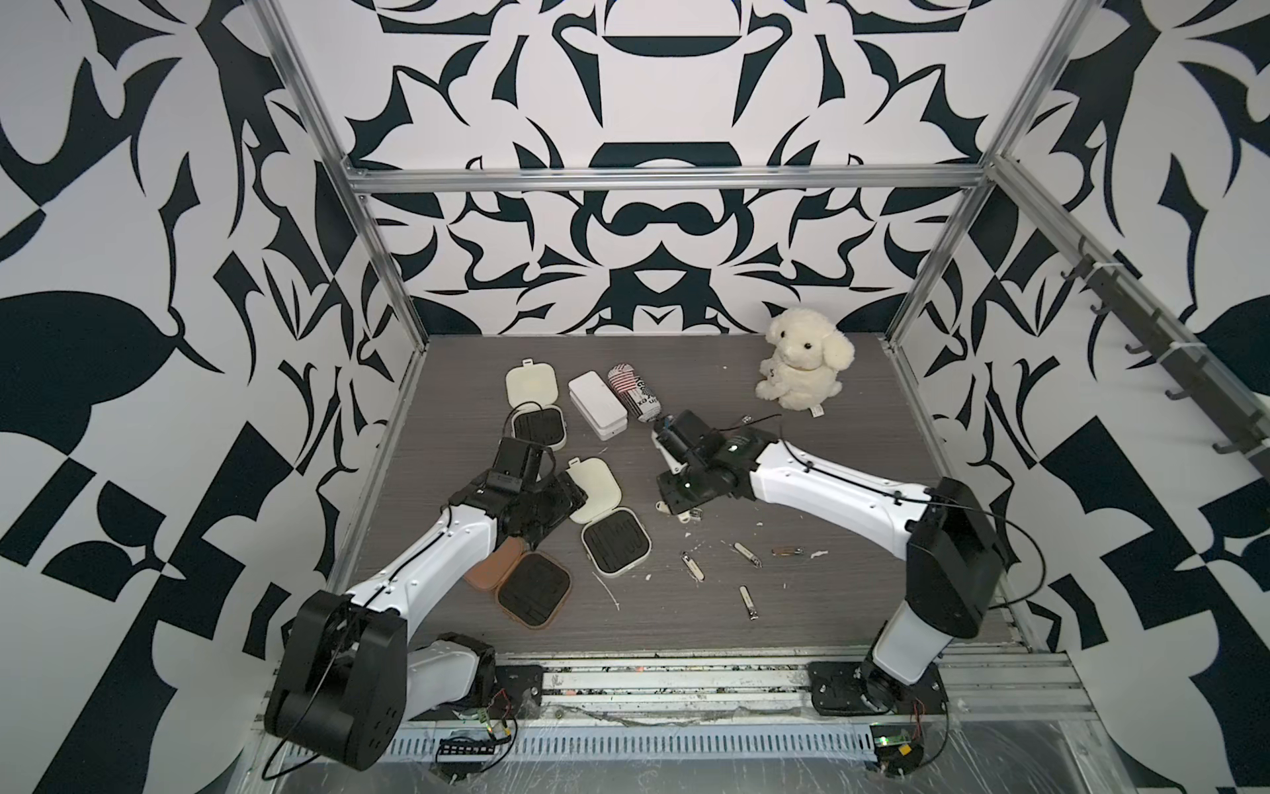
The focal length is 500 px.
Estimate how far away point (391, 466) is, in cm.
103.5
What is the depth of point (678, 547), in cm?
90.2
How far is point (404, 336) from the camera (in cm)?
123.4
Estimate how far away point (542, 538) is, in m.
0.81
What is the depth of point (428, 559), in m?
0.51
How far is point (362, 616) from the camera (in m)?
0.44
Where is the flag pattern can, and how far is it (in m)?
(644, 403), 1.062 m
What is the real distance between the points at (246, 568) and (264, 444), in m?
0.18
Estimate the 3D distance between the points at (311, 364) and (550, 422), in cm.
44.1
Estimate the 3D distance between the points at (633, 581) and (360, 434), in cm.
63.1
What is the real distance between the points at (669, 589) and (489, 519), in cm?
39.8
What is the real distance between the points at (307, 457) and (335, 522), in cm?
15.6
